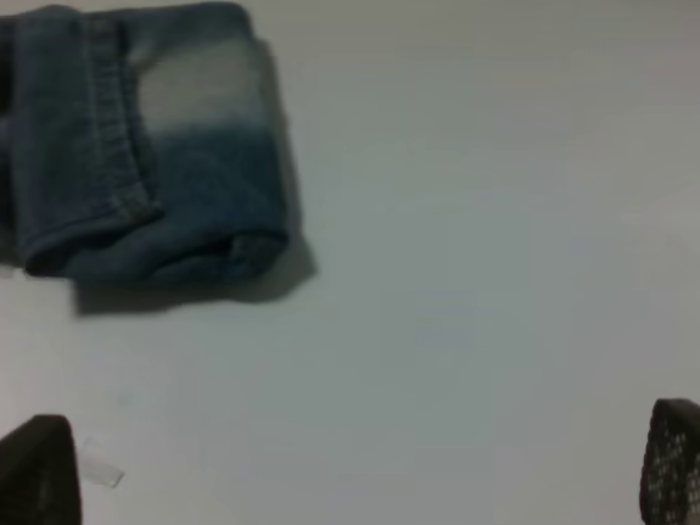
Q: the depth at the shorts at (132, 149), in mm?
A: Measured from the camera, the shorts at (132, 149) is 461 mm away.
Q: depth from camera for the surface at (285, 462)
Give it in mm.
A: The depth of the surface at (285, 462) is 383 mm.
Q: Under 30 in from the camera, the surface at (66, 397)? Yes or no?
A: Yes
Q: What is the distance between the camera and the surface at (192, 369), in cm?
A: The distance from the camera to the surface at (192, 369) is 41.2 cm.
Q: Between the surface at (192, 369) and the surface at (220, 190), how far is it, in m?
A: From the surface at (220, 190) to the surface at (192, 369) it is 0.109 m.
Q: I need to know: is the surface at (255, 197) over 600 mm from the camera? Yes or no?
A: No
